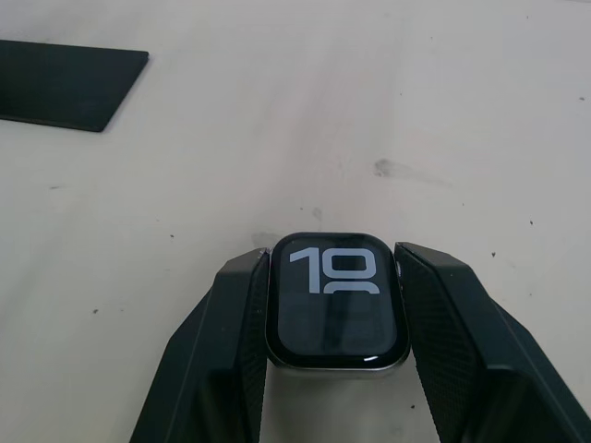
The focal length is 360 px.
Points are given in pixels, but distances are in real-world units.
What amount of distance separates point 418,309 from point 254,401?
1.63 inches

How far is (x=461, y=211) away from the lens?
0.13 metres

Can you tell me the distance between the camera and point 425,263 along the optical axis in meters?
0.08

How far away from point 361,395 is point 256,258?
4.5cm

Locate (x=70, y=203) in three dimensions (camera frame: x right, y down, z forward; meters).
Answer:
(-0.082, -0.006, 0.135)

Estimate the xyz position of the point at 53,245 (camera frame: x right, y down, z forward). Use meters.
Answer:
(-0.083, 0.009, 0.125)

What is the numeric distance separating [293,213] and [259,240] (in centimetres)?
1.6

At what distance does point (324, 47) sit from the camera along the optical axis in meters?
0.18

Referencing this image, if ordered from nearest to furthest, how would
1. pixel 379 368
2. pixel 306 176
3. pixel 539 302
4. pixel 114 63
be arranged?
1. pixel 379 368
2. pixel 539 302
3. pixel 306 176
4. pixel 114 63

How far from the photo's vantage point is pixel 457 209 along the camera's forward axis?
12.9 centimetres

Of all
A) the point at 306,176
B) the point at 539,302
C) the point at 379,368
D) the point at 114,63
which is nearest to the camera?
the point at 379,368

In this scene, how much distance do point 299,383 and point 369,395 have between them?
1.9 centimetres

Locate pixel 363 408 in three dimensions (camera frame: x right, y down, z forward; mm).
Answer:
(18, 48, 93)

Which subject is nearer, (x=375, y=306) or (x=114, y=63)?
(x=375, y=306)

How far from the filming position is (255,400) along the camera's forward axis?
7.0 centimetres

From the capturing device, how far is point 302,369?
0.08 m

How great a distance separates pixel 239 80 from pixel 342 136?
5.9 cm

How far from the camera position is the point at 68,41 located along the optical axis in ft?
0.64

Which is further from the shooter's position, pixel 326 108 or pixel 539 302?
pixel 326 108

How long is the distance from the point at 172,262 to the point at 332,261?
5.5 cm

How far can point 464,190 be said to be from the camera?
134mm

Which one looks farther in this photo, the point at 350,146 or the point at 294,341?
the point at 350,146

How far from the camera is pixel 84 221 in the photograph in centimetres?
13.0
